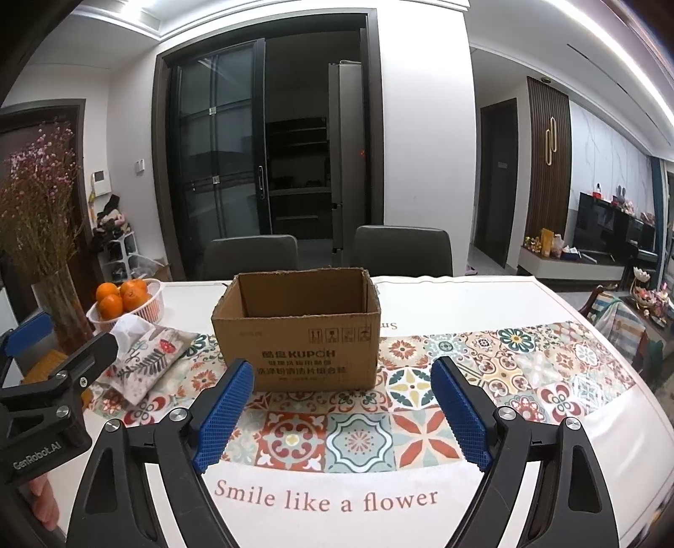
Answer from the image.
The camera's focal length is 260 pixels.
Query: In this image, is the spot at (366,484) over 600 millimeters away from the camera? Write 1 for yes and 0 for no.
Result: 0
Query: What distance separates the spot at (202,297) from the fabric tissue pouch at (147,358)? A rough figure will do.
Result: 343 millimeters
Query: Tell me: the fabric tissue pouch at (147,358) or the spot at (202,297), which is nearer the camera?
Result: the fabric tissue pouch at (147,358)
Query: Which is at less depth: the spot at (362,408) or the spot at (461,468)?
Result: the spot at (461,468)
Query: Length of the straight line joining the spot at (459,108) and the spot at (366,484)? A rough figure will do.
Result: 1741 millimeters
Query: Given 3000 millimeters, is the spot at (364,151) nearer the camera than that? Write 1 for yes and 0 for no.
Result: 1
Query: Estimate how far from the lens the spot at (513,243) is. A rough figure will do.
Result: 2453 millimeters
